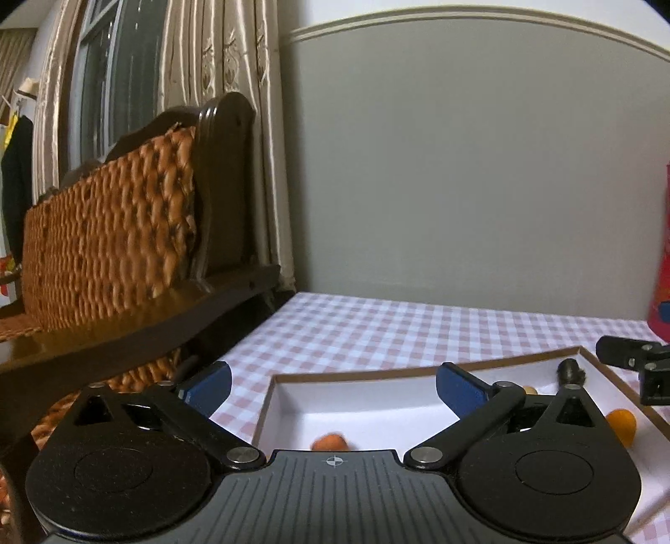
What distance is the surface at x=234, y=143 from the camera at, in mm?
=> Depth: 495 mm.
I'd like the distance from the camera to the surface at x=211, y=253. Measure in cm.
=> The depth is 49 cm.
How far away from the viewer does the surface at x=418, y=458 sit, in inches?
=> I'd say 2 in.
